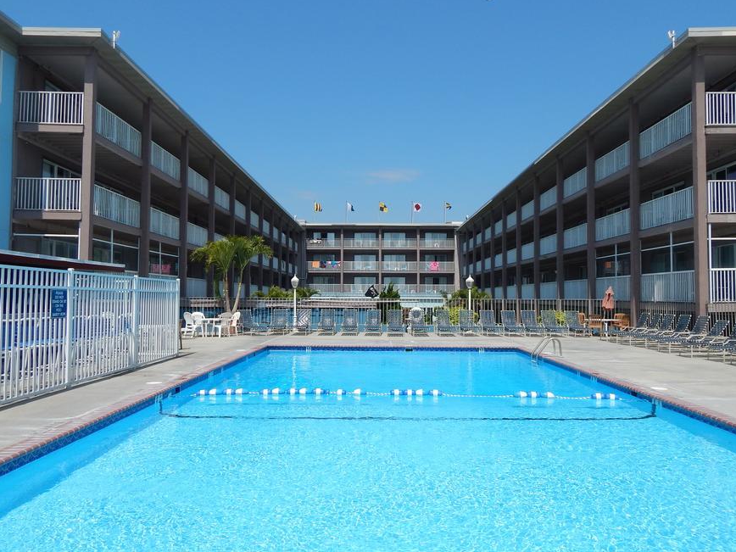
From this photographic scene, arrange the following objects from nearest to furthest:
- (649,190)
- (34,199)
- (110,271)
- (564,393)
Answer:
(564,393), (110,271), (34,199), (649,190)

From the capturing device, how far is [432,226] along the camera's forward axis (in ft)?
170

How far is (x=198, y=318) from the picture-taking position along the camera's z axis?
21.2m

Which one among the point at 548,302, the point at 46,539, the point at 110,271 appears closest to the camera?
the point at 46,539

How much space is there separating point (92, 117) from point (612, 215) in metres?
18.9

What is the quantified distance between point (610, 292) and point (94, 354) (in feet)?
56.9

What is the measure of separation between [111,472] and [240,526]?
198 cm

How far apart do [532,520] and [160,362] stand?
10.0 meters

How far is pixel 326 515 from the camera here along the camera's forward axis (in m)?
4.59

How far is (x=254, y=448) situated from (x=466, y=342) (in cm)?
1276

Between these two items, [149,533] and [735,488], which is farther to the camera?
[735,488]

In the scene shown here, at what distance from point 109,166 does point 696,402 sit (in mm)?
20130

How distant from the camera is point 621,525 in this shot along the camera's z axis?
14.5ft

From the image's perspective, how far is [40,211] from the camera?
1611 centimetres

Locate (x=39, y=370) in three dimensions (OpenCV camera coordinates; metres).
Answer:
(-4.90, 1.42, 7.95)

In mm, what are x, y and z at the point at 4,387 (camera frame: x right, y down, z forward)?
(-4911, 1503, 7210)

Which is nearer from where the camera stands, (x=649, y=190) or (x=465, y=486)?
(x=465, y=486)

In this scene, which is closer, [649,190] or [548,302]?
[649,190]

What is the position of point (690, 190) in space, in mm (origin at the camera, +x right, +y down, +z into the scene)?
(9777, -2589, 16343)

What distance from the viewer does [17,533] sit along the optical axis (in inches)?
163

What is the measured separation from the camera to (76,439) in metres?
6.13

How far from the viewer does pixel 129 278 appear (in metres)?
10.6

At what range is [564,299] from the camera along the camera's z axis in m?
24.7
